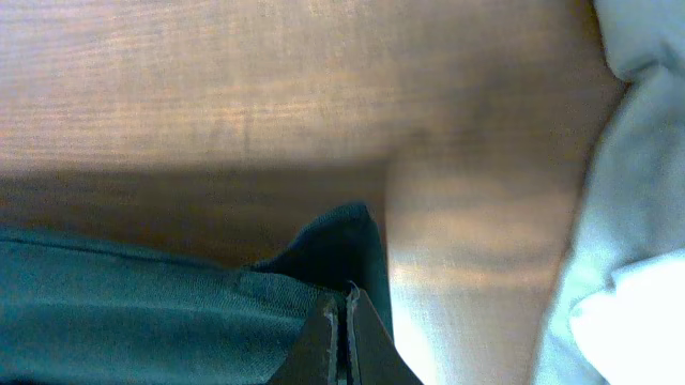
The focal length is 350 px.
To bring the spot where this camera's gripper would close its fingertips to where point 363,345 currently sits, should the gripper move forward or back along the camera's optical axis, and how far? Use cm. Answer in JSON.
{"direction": "back", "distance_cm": 3.1}

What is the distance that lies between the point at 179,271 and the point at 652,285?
0.782ft

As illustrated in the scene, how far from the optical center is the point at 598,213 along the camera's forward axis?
0.548ft

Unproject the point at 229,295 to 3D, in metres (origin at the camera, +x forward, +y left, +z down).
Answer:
(0.195, 0.062, 0.059)

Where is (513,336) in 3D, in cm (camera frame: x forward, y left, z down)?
(18.0, -9.1, 7.6)

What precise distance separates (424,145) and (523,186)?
0.056 m

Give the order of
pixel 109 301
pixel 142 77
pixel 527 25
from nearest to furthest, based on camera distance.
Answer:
pixel 527 25 < pixel 109 301 < pixel 142 77

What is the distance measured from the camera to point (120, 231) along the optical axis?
238mm

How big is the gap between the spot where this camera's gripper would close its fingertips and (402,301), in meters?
0.109

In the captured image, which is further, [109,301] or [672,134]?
[109,301]

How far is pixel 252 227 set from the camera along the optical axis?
0.709 feet

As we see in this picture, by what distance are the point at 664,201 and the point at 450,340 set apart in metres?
0.120

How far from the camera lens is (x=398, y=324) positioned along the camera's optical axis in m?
0.194

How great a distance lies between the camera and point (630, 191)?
6.37 inches

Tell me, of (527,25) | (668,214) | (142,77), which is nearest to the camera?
(668,214)

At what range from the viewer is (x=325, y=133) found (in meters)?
0.207

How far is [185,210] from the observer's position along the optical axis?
227 millimetres

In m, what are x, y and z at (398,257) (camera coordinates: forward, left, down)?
(0.195, -0.033, 0.037)

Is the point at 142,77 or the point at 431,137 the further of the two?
the point at 142,77

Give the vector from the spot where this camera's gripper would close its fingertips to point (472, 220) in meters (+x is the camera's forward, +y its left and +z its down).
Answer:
(0.091, -0.072, -0.019)

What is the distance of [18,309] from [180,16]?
0.732 ft

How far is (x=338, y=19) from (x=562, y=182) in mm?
154

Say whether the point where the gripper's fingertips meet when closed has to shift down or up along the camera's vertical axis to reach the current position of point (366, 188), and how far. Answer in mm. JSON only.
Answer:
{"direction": "up", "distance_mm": 36}

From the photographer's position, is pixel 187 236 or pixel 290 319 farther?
pixel 187 236

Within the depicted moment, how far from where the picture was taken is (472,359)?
0.184 metres

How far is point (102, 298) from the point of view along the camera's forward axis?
213 mm

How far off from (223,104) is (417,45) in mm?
125
